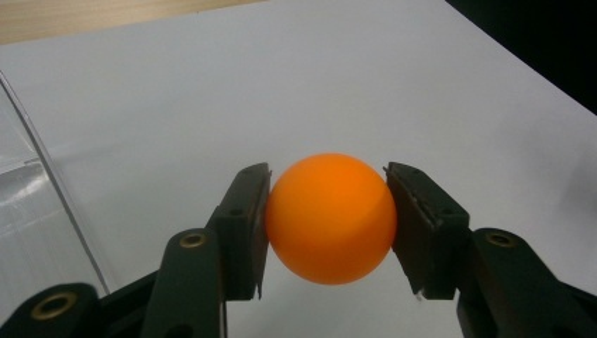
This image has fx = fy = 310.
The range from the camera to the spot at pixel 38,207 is 17.9 cm.
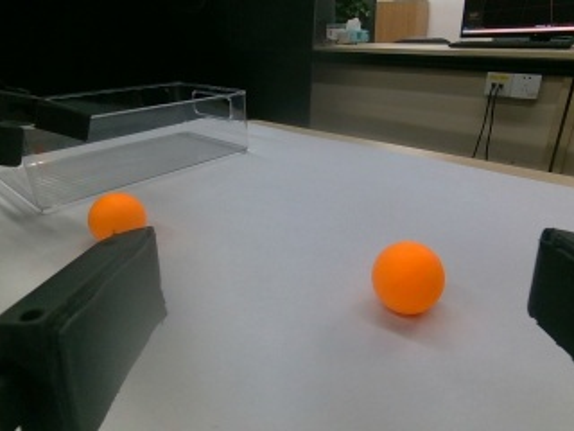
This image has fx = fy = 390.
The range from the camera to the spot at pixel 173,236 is 31.3 cm.
